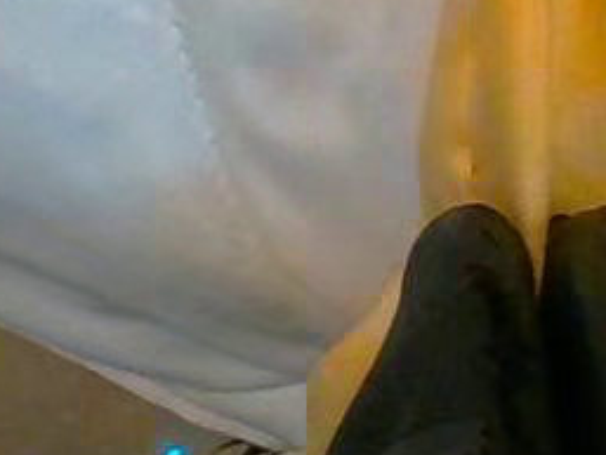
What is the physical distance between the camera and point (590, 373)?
68 millimetres

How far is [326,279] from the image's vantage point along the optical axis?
163 millimetres

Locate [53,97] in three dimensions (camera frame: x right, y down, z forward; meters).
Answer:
(-0.040, -0.021, 0.160)

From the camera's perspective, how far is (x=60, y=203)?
173 millimetres

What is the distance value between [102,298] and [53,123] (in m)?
0.05

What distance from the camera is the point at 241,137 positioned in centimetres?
15.3

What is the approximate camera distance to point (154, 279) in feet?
0.59

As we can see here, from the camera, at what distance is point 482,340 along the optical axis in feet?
0.22

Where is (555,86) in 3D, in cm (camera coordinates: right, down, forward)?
(2.6, -1.4, 9.4)

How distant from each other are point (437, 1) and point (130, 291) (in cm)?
9.7

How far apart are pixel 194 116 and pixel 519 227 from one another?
3.13 inches

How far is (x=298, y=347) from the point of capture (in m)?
0.19

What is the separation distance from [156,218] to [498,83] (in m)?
0.09

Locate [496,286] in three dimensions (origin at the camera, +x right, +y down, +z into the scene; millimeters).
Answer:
(15, 5, 73)

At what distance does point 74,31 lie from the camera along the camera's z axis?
0.15 metres

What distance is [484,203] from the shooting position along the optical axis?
94mm

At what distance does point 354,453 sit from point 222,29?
90 millimetres

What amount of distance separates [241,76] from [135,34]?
0.02m

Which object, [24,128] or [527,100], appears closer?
[527,100]
